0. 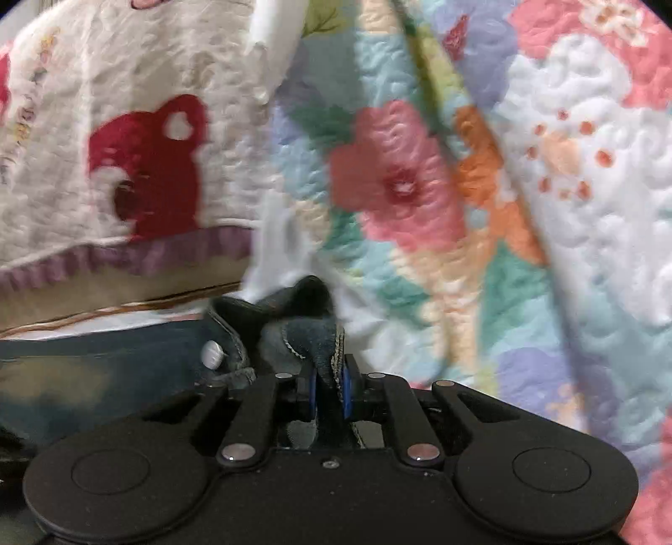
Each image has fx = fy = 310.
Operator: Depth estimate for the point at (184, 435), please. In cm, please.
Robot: roughly 5.8 cm
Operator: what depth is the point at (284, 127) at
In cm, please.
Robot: roughly 24.8 cm
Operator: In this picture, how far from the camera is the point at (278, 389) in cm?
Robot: roughly 8.8 cm
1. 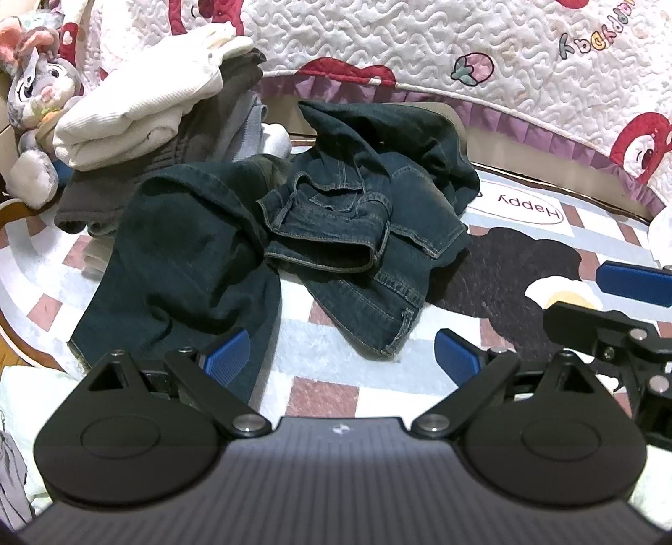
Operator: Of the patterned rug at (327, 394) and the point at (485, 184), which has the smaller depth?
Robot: the patterned rug at (327, 394)
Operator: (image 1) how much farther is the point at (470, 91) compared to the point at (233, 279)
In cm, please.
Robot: roughly 13.5 cm
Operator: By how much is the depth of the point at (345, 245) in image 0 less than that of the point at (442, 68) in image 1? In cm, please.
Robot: 17.2 cm
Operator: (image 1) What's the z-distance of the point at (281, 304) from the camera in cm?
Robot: roughly 34.9 cm
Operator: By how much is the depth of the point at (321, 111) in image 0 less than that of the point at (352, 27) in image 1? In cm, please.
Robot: 17.0 cm
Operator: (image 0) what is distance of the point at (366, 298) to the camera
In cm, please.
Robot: roughly 23.5 cm
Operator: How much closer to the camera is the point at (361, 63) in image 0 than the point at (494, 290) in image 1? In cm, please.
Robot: 16.6 cm
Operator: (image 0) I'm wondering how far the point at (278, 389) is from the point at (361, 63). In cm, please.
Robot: roughly 25.3 cm
